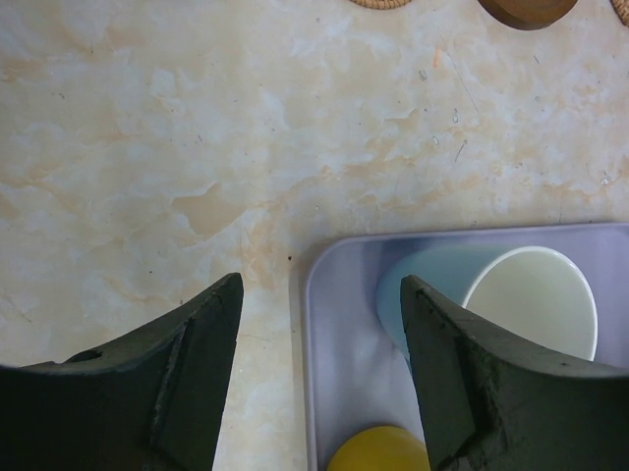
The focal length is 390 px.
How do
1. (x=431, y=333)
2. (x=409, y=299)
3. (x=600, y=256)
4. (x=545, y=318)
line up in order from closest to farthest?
(x=431, y=333) → (x=409, y=299) → (x=545, y=318) → (x=600, y=256)

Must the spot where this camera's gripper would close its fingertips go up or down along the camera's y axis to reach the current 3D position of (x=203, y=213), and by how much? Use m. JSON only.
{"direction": "up", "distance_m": 0.033}

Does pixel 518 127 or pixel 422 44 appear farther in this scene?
pixel 518 127

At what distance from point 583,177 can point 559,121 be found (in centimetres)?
5.1

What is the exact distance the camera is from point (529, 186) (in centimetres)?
30.0

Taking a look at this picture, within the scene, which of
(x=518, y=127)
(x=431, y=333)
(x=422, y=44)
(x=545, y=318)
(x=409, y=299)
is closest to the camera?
(x=431, y=333)

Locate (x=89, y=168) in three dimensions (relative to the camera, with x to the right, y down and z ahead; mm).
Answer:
(-129, -38, 214)

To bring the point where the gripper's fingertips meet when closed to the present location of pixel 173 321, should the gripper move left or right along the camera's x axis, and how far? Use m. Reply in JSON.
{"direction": "left", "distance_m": 0.038}

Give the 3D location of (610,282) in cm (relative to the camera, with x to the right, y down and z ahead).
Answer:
(24.7, 3.9, 32.2)

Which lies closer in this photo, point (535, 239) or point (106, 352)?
point (106, 352)

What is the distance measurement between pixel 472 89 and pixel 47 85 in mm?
275

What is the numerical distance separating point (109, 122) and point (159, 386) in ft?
0.630

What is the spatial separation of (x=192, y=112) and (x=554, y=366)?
223mm

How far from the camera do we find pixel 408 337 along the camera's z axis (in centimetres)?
13.8

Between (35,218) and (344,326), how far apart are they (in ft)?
0.628

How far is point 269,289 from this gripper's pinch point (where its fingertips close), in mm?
102

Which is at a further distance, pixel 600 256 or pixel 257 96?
pixel 600 256

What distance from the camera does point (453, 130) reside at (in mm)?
280

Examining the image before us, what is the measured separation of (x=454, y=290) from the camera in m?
0.174

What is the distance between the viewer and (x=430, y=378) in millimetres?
110

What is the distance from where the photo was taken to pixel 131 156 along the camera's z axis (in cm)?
22.0

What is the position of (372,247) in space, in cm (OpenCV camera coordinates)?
(3.6, 0.8, 25.8)

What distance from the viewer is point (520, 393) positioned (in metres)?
0.061

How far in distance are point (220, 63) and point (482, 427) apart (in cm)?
23.3

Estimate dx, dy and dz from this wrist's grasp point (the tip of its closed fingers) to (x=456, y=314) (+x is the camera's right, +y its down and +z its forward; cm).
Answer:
(3.6, 0.2, -4.7)

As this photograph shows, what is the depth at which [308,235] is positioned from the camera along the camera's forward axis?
9.88 inches

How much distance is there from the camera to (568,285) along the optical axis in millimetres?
184
